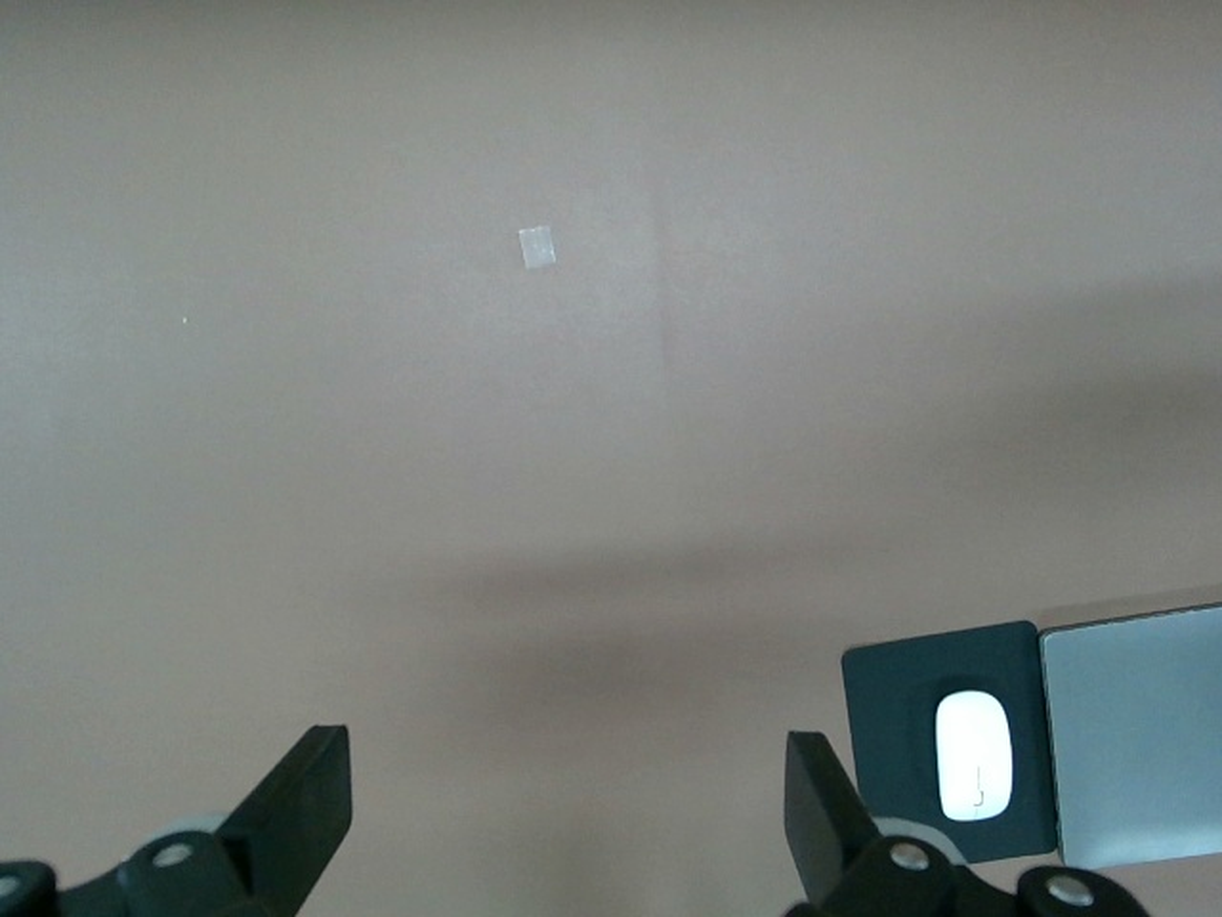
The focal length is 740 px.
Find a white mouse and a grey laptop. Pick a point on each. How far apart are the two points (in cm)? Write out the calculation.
White mouse: pixel (974, 726), depth ~ 60.1 cm
Grey laptop: pixel (1135, 682), depth ~ 60.2 cm
Difference in the image plane ~ 13.7 cm
Depth difference = 60.2 - 60.1 = 0.1 cm
Distance = sqrt(difference in the image plane**2 + depth difference**2) = sqrt(13.7**2 + 0.1**2) = 13.7 cm
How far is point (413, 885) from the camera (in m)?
0.637
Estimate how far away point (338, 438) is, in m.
0.596
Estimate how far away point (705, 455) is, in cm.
59.4
